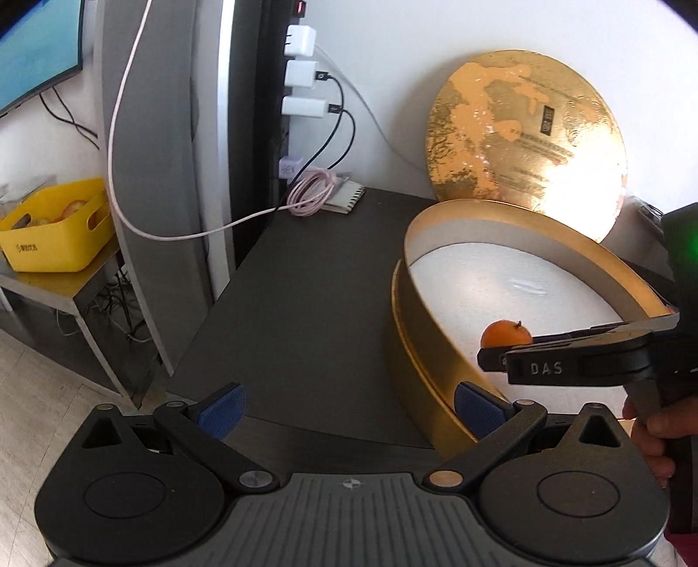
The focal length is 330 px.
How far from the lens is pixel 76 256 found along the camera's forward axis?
415 millimetres

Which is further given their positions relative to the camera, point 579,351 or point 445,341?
point 445,341

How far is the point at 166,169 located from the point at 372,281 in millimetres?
314

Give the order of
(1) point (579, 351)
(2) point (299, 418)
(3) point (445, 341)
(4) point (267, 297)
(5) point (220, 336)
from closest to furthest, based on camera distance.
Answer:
(1) point (579, 351), (3) point (445, 341), (2) point (299, 418), (5) point (220, 336), (4) point (267, 297)

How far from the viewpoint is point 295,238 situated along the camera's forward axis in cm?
41.7

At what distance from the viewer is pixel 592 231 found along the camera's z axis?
426 millimetres

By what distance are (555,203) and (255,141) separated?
0.477m

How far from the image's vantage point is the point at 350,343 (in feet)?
0.971

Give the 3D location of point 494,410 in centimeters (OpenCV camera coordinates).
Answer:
(5.1, 3.7, 10.4)

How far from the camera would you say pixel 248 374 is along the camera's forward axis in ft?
0.843

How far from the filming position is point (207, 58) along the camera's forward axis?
0.273 metres

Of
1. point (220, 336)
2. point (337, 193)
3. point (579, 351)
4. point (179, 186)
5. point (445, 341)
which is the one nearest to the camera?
point (579, 351)

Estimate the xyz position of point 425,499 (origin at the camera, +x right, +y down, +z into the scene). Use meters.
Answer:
(0.014, 0.037, 0.052)

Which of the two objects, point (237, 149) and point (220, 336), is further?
point (237, 149)

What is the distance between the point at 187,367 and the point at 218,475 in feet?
0.731

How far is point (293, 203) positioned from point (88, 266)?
409 mm

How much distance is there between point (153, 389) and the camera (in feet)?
2.340

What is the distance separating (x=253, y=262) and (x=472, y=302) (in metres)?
0.252

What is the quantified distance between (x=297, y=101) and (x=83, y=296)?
0.482 m

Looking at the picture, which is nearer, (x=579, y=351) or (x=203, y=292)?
(x=579, y=351)

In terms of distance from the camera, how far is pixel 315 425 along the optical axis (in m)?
0.230

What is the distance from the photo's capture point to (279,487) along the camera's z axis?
0.058m

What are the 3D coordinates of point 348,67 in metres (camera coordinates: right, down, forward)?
(-0.007, -0.396, 0.432)
